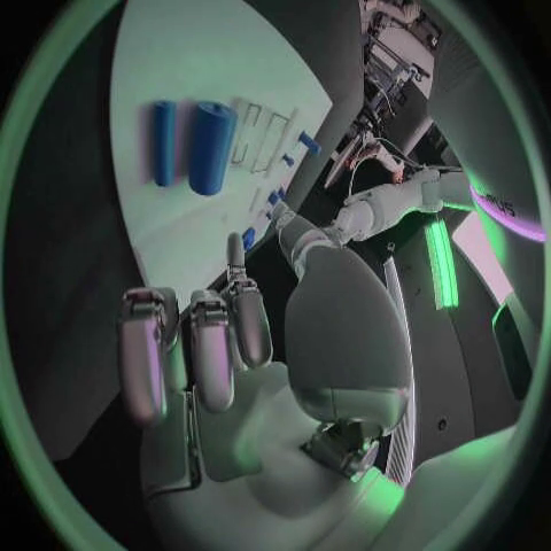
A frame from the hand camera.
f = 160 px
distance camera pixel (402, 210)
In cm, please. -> 33.2
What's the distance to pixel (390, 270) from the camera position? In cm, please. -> 237.1
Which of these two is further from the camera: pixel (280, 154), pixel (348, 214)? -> pixel (348, 214)
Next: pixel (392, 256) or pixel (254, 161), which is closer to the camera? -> pixel (254, 161)
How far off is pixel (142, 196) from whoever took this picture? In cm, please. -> 9.2
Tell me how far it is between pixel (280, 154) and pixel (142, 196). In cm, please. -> 21.6
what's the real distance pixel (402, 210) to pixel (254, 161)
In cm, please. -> 42.8
